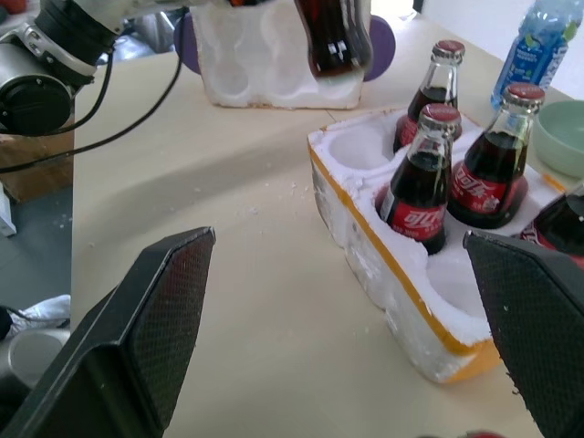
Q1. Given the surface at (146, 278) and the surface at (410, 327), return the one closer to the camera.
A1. the surface at (146, 278)

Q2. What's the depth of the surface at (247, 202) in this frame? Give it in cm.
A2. 45.1 cm

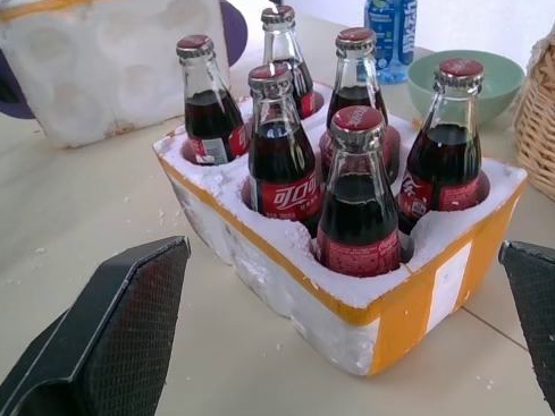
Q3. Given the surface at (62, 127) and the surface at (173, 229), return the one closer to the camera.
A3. the surface at (173, 229)

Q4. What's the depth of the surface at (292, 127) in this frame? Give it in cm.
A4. 29.4 cm

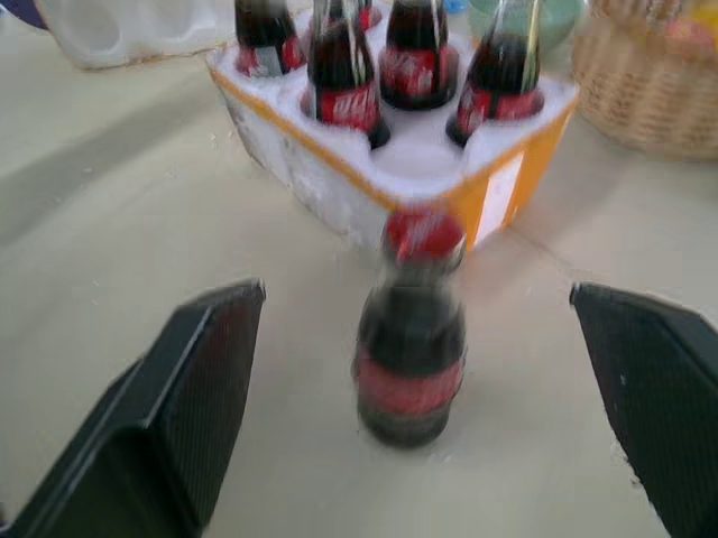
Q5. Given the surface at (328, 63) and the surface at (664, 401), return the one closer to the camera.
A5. the surface at (664, 401)

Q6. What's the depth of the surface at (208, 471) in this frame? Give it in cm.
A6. 6.9 cm

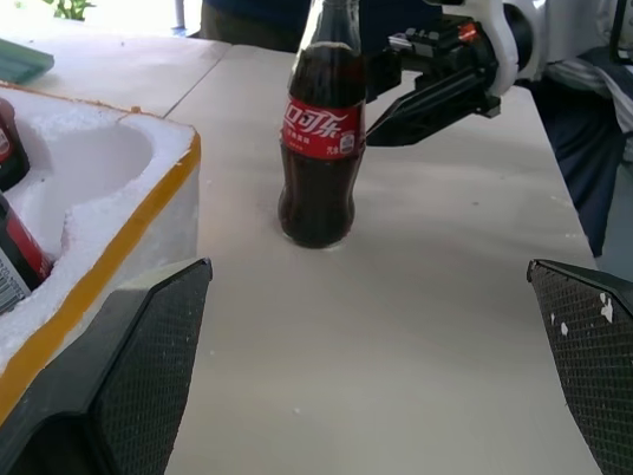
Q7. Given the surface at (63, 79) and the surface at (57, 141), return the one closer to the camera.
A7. the surface at (57, 141)

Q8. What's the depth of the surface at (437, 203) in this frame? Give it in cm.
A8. 39.0 cm

